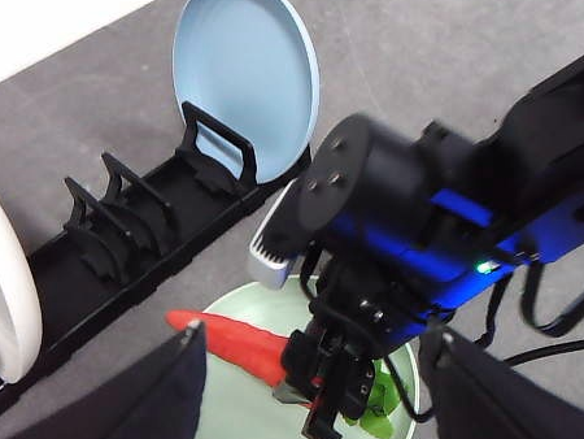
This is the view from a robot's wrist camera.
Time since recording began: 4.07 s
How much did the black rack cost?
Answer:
I can't tell what the rack cost from a photo.
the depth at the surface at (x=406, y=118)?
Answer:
66.1 cm
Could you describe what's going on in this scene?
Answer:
A black robotic arm with blue lighting reaches over a pale green dish that holds a red, pepper-like object with a green end. Nearby, a light blue plate stands upright in a black rack, and part of a whitish round item shows at the left edge. Everything sits on a grey surface.
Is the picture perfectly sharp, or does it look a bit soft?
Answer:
It looks a bit soft, with the dark shapes along the bottom edge noticeably blurry.
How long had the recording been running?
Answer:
It had been running for 4.07 s.
